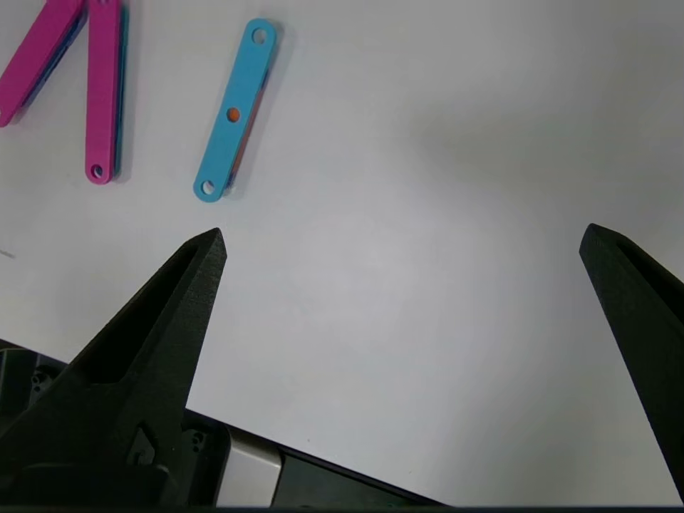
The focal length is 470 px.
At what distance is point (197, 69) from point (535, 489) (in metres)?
0.369

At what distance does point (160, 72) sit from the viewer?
0.320 metres

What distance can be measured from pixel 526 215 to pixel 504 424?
14.4 cm

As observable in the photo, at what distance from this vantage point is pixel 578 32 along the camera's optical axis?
0.261m

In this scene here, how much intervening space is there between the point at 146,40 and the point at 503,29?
9.10 inches

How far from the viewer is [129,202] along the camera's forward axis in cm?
34.4

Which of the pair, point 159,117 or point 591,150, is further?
point 159,117

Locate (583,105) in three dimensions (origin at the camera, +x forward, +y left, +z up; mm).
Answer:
(267, -143, 89)

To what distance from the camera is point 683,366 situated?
0.083 m

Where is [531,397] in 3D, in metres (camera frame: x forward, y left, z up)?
(0.304, -0.128, -0.095)

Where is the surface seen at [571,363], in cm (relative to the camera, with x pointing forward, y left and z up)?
(29.4, -15.1, -7.0)

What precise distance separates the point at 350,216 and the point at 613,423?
222mm

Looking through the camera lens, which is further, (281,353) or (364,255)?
(281,353)

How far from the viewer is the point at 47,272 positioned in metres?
0.370

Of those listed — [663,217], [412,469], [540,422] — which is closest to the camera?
[663,217]

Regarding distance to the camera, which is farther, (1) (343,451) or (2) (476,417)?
(1) (343,451)

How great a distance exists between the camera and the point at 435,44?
279mm

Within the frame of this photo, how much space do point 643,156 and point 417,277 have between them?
0.504ft

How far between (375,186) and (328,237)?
0.155 feet

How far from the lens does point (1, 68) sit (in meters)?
0.346

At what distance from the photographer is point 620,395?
0.291 meters

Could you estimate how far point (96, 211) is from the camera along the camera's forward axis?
351mm

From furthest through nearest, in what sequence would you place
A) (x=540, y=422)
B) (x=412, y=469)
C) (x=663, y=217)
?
(x=412, y=469) → (x=540, y=422) → (x=663, y=217)
